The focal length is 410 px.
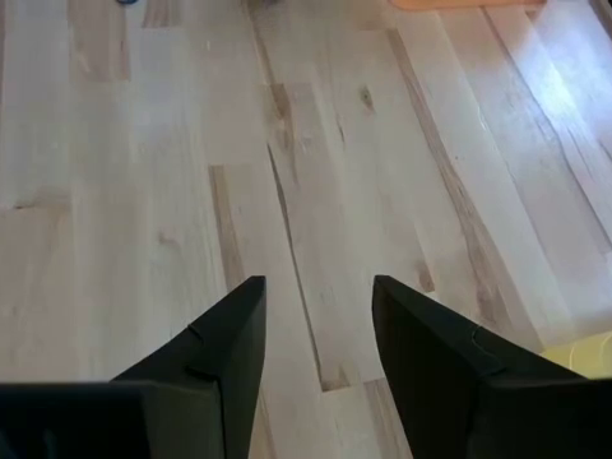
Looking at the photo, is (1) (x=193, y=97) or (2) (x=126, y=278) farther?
(1) (x=193, y=97)

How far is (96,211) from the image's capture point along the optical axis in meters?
0.257

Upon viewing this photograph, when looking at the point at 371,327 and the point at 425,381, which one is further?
the point at 371,327

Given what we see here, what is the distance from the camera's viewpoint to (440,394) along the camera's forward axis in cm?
7.2

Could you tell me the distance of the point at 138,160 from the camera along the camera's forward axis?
0.275m

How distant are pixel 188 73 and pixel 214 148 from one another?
2.68 inches

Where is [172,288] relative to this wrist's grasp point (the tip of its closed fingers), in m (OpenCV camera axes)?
(-0.087, 0.017, 0.137)

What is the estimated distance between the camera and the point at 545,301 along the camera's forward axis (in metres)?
0.281

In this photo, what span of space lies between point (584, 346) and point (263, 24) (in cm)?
32.8

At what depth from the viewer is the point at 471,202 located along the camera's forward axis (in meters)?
0.302

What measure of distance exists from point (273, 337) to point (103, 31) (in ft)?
0.859

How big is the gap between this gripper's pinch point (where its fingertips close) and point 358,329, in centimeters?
15.4

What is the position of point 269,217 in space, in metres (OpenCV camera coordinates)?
(-0.024, -0.008, 0.274)

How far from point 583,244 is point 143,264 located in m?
0.303

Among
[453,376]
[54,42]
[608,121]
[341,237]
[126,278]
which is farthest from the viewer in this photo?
[608,121]

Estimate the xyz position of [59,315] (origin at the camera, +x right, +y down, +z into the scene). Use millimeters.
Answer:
(-141, 49, 231)

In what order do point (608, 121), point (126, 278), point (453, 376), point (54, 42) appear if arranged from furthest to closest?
1. point (608, 121)
2. point (54, 42)
3. point (126, 278)
4. point (453, 376)

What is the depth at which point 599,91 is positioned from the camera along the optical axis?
36.3 cm

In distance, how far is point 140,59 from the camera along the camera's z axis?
30.4 cm

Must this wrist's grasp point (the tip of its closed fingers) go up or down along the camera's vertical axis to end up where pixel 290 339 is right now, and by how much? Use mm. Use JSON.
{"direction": "down", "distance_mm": 47}

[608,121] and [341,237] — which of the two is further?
[608,121]

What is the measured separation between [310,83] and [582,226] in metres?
0.227

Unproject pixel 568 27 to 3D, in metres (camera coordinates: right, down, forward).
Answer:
(0.242, -0.187, 0.389)

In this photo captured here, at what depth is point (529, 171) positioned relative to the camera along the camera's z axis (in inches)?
12.60

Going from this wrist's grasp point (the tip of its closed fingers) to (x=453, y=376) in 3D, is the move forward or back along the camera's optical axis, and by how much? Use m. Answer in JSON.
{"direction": "back", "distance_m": 0.041}

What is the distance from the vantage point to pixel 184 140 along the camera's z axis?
285mm

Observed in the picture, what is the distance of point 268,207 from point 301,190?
26mm
